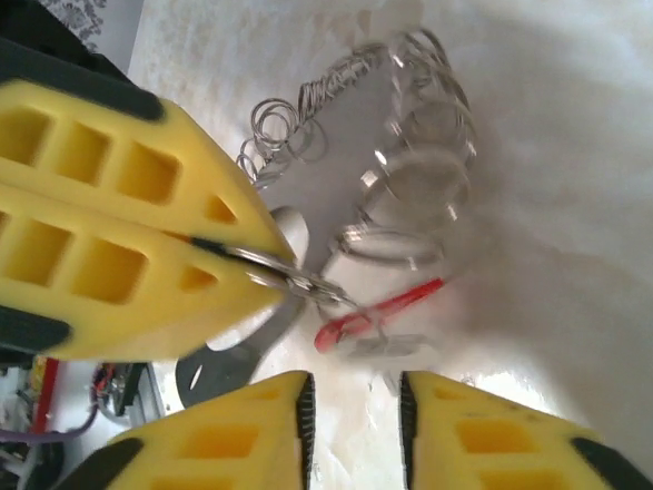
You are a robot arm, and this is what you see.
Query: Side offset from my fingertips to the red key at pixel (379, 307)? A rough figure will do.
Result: 8 millimetres right.
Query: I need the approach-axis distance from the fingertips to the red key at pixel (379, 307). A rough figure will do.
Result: 53 millimetres.
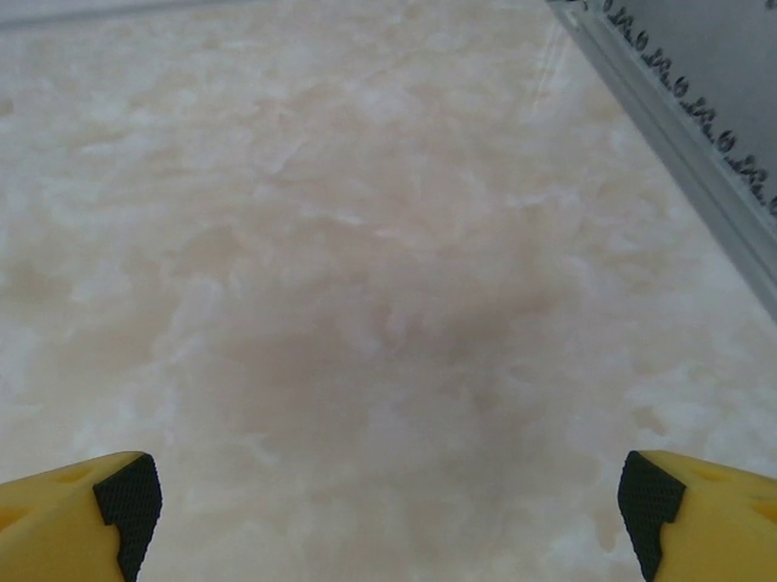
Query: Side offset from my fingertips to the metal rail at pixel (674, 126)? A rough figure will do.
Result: 193 millimetres right.
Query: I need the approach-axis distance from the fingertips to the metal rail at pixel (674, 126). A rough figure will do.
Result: 267 millimetres.
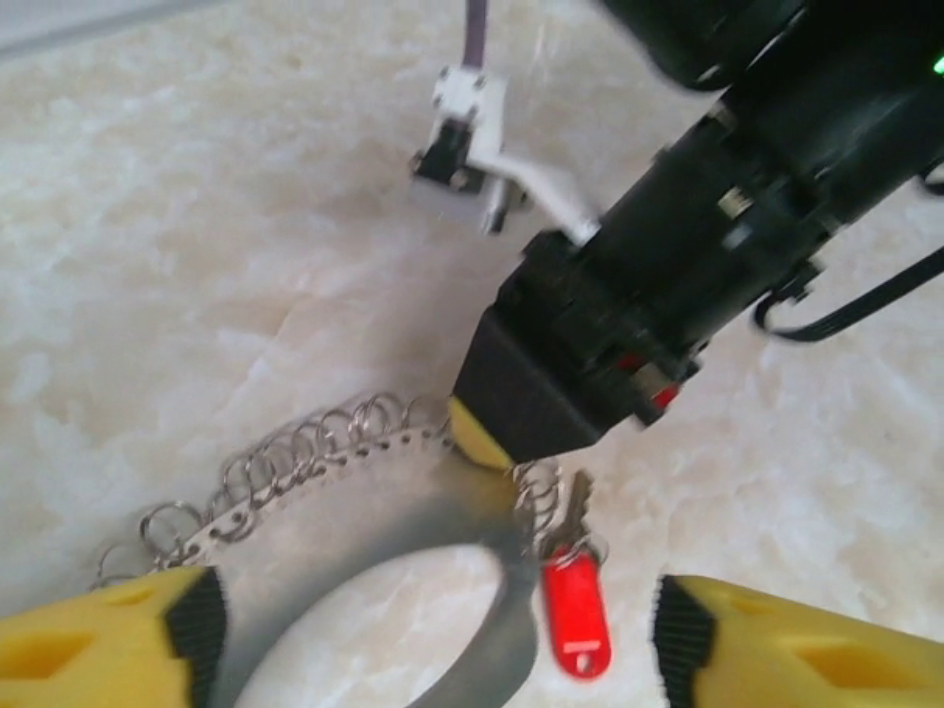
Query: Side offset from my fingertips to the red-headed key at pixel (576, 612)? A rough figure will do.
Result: 54 millimetres right.
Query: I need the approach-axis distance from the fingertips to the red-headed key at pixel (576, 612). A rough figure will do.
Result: 107 millimetres.
